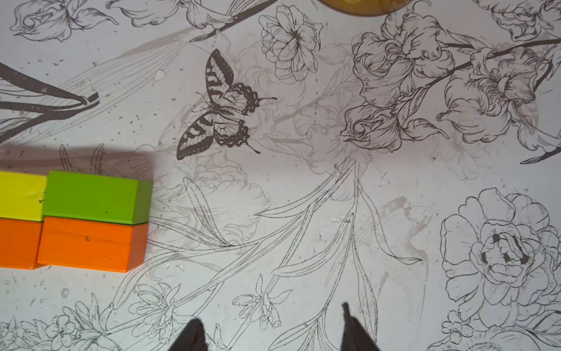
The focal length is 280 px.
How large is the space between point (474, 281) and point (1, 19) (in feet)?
1.450

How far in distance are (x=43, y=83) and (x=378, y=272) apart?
1.013 feet

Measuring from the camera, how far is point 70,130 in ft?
0.736

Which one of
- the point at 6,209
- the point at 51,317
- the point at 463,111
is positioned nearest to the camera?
the point at 6,209

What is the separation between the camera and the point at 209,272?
0.224 metres

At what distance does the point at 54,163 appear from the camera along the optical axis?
221 millimetres

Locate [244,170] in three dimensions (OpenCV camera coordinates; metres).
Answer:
(-0.030, -0.004, 0.234)

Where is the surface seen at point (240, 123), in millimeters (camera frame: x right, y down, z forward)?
(-34, -41, 237)

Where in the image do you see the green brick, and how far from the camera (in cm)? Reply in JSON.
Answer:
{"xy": [93, 197], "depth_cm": 19.3}

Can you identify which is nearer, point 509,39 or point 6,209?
point 6,209

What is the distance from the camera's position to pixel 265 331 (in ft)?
0.735

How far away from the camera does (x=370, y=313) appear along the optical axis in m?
0.232

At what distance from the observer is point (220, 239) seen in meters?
0.227

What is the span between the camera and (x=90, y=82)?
0.229m

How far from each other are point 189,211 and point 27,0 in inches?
8.44

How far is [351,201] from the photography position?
23.9cm

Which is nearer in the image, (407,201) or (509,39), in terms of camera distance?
(407,201)

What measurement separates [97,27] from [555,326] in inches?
17.67
